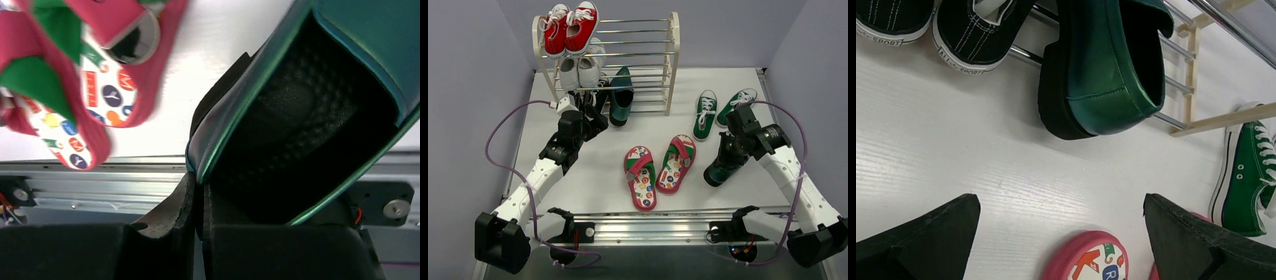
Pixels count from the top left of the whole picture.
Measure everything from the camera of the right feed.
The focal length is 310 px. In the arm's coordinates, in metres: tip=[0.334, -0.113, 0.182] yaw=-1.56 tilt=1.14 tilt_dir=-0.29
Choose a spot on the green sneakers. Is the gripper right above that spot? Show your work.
Green sneakers: at (1250, 177)
Spot straight below the gripper: (970, 207)
Offset right in the picture ~ 0.411 m
Offset up in the picture ~ 0.049 m
Picture right, in the arm's axes = (cos(yaw), sin(yaw)) = (cos(-1.56), sin(-1.56)) = (0.011, -1.000)
Picture up, in the arm's axes = (-sin(yaw), cos(yaw)) = (1.000, 0.011)
Move = offset right * picture right + offset up * picture up = 0.411 * (0.011, -1.000) + 0.049 * (1.000, 0.011) = (0.054, -0.410) m
New position = tip + move = (0.334, -0.113) + (0.054, -0.410) = (0.388, -0.523) m
Length of the move = sqrt(0.054**2 + (-0.410)**2) = 0.414 m
Lined up (within 0.02 m)? 0.414 >= 0.02, so no
